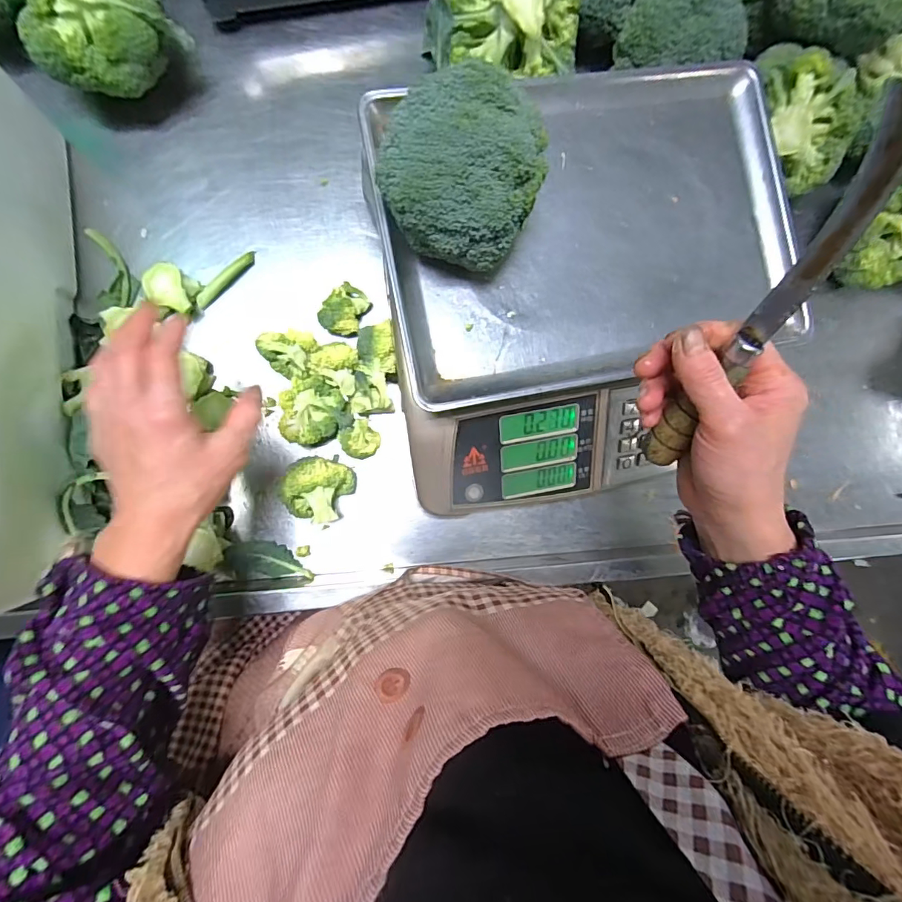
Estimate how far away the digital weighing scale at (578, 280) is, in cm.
42.5
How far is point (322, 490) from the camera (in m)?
0.41
